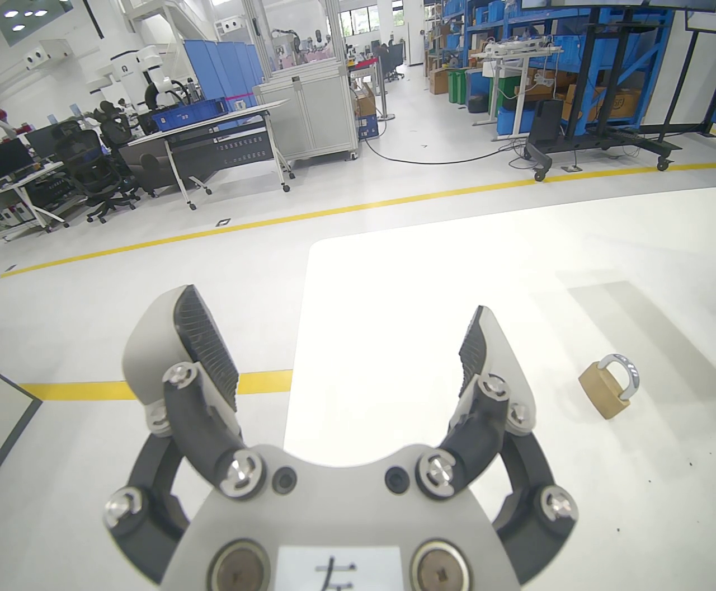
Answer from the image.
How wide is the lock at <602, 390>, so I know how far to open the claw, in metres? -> I'd estimate 0.051m.
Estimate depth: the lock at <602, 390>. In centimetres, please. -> Approximately 23.9cm.
